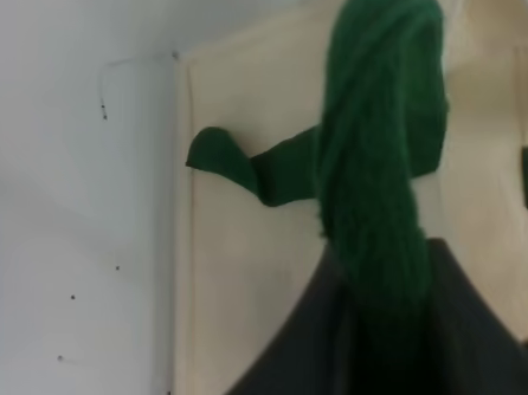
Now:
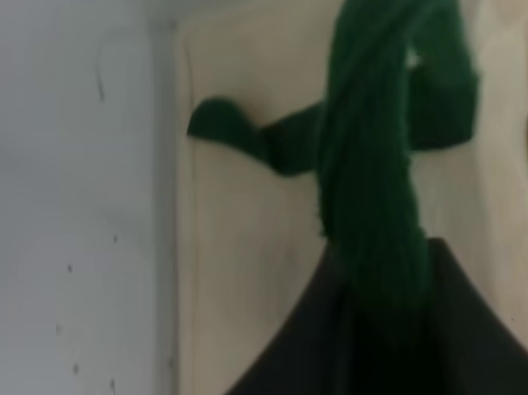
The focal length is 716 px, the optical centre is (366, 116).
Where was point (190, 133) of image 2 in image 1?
[188, 163]
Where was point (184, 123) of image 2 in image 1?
[183, 154]
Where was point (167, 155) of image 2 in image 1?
[166, 183]
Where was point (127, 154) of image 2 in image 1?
[126, 182]
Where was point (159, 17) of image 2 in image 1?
[160, 46]
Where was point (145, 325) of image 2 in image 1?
[141, 355]
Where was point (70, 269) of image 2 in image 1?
[67, 297]
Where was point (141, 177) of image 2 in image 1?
[140, 205]
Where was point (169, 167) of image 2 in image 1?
[168, 195]
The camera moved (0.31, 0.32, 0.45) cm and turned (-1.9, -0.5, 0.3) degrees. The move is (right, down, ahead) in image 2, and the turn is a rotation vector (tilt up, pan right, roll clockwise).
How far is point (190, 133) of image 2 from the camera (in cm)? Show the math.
Same point in image 1: (188, 163)
Lens distortion: small
Without the rotation = (188, 163) rotated by (1.9, 0.5, -0.3) degrees = (195, 140)
Disparity in y = 140 - 133 = 7 px, too small to triangulate
Depth by eye: about 44.3 cm
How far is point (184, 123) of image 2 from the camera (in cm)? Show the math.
Same point in image 1: (183, 154)
Lens distortion: small
Without the rotation = (183, 154) rotated by (1.9, 0.5, -0.3) degrees = (190, 131)
Disparity in y = 131 - 123 = 8 px, too small to triangulate
Depth by eye: about 44.5 cm
